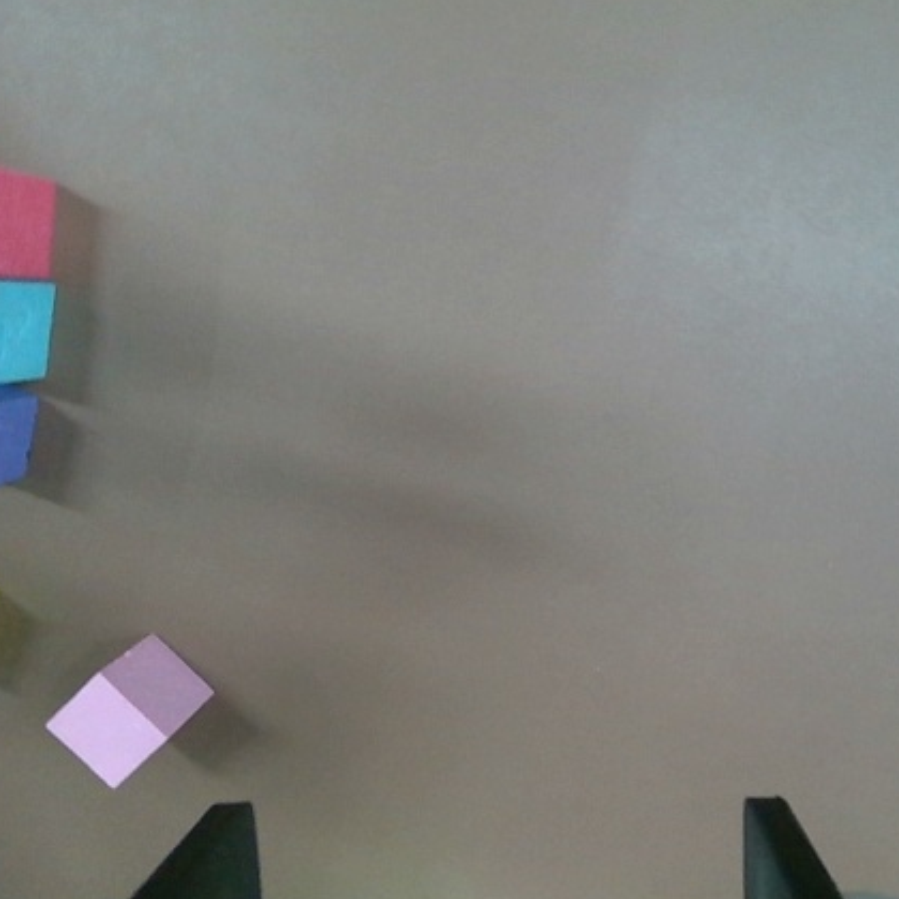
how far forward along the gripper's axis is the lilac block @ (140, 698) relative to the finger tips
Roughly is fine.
0.35 m.

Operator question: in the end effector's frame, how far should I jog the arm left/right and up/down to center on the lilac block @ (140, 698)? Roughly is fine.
It's 0.25 m left and 0.10 m down.

